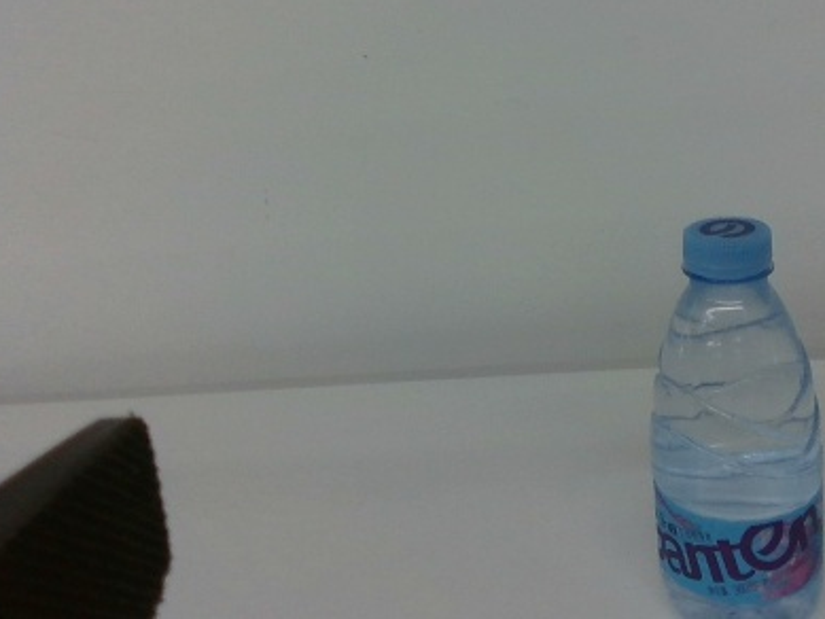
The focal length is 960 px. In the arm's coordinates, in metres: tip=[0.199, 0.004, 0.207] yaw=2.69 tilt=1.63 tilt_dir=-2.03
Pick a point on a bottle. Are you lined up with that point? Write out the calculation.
Bottle: pixel (736, 403)
Going straight down, the gripper lands: below the picture
Gap right in the picture ≈ 0.070 m
Gap up in the picture ≈ 0.207 m
Picture right, in the arm's axes = (cos(yaw), sin(yaw)) = (cos(2.69), sin(2.69)) = (-0.900, 0.436)
Picture up, in the arm's axes = (-sin(yaw), cos(yaw)) = (-0.436, -0.900)
Move = gap right × picture right + gap up × picture up = 0.070 × (-0.900, 0.436) + 0.207 × (-0.436, -0.900) = (-0.153, -0.156) m
Goal = tip + move = (0.199, 0.004) + (-0.153, -0.156) = (0.046, -0.152) m
Length of the move = √((-0.153)² + (-0.156)²) = 0.219 m
Lined up (within 0.02 m)? 0.219 ≥ 0.02, so no
